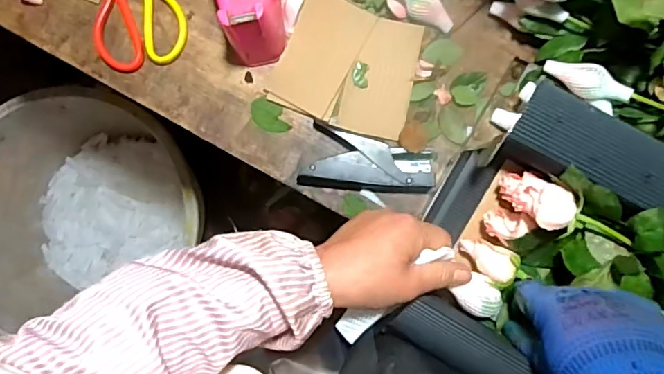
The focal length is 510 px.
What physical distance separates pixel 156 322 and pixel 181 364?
1.53 inches

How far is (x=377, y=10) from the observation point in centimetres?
60.7

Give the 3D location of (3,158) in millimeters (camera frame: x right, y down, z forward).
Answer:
(-758, -66, 1155)

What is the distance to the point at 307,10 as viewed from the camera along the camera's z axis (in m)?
0.604

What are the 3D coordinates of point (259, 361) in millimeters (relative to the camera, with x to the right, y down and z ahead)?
(-64, 150, 450)

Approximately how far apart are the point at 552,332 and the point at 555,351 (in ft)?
0.043

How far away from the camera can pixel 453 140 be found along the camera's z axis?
1.965ft

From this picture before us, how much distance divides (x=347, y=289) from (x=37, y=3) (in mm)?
538

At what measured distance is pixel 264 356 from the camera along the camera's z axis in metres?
0.451

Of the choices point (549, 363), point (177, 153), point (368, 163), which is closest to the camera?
point (549, 363)

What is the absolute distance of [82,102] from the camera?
3.976 ft

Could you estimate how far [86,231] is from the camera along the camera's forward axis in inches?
50.41

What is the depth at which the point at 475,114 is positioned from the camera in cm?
60.2

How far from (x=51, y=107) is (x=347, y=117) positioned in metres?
0.870

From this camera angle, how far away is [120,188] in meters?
1.292

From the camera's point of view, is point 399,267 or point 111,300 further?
point 399,267

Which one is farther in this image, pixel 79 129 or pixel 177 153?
pixel 79 129

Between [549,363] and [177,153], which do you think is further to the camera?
[177,153]

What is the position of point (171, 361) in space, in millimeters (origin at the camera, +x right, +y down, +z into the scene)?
(-110, 119, 352)

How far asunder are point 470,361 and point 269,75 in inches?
14.74

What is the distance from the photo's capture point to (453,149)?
600mm

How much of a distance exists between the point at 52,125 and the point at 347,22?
0.915 m

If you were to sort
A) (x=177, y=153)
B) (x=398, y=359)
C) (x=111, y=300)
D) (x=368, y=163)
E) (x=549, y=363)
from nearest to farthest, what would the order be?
1. (x=111, y=300)
2. (x=549, y=363)
3. (x=398, y=359)
4. (x=368, y=163)
5. (x=177, y=153)
